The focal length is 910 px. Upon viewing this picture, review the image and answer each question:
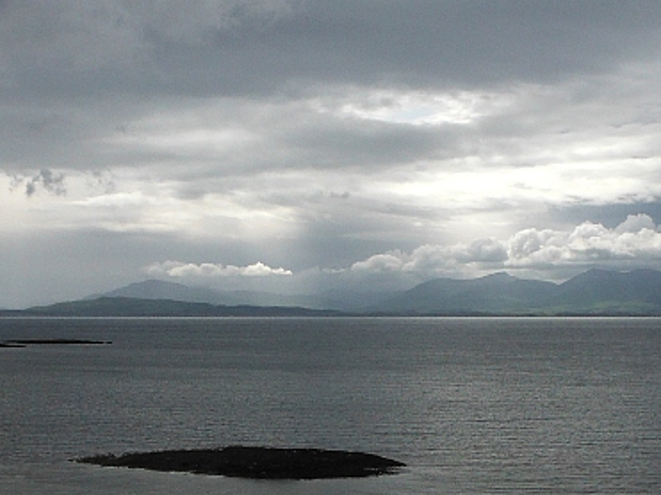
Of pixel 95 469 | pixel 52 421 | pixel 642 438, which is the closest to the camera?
pixel 95 469

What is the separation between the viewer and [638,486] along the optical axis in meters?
46.5

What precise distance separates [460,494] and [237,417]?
3739cm

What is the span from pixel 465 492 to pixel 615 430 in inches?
1109

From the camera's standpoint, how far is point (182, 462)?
54828 mm

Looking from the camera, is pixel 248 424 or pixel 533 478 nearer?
pixel 533 478

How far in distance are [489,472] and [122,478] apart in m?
20.3

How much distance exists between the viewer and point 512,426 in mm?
71582

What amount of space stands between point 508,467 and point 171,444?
23905 mm

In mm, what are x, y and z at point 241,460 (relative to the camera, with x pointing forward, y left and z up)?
(54804, 5257, -12780)

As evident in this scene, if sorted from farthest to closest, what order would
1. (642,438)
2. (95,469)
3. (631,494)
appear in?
(642,438) → (95,469) → (631,494)

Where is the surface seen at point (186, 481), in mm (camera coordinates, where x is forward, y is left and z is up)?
(49671, 7715, -12692)

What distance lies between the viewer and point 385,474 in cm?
5124

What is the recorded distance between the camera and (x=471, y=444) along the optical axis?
62.5 m

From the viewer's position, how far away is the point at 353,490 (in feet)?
154

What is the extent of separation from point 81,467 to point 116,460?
99.5 inches

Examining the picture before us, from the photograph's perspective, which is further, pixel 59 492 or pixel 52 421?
pixel 52 421

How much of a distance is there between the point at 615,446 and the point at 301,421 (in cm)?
2721

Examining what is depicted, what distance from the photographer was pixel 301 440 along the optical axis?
6533 centimetres

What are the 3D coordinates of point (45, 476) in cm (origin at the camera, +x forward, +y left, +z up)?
(5134, 1560, -1267)

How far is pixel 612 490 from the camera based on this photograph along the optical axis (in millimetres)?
45702

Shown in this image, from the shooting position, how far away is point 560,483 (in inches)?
1875

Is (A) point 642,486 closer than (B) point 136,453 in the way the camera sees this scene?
Yes
